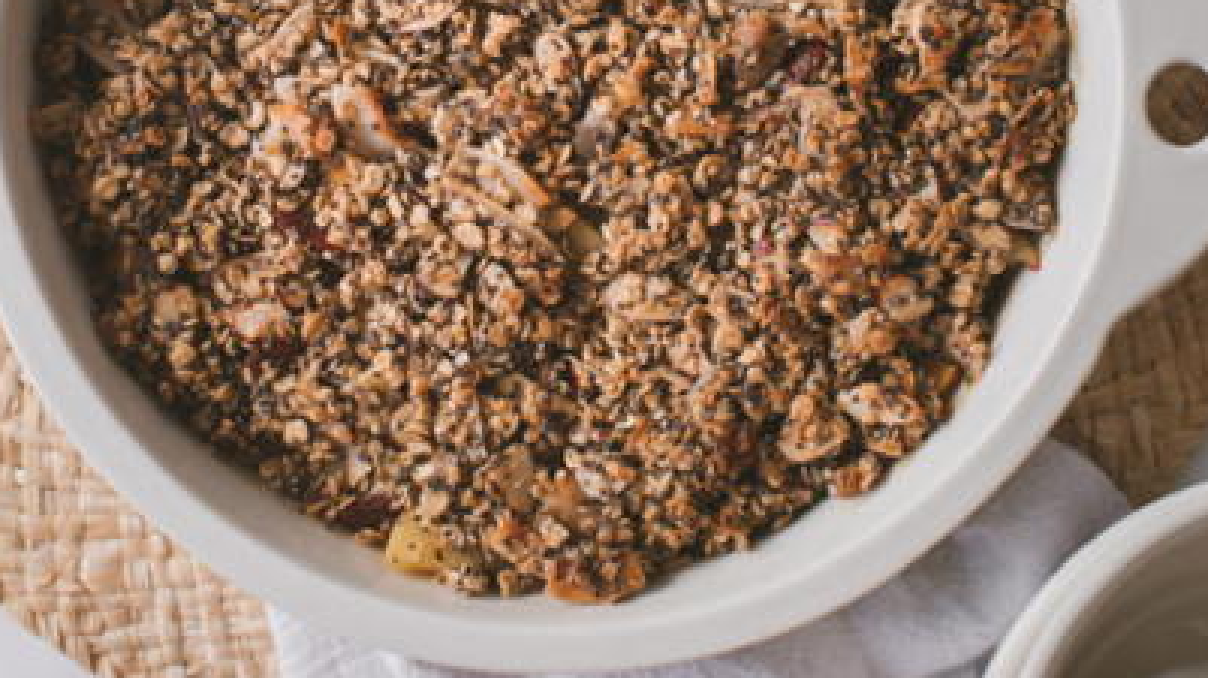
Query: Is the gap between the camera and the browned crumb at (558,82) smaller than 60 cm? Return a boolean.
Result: True
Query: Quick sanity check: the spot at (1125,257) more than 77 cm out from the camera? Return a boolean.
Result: False
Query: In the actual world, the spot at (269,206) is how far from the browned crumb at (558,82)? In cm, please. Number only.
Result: 7.0
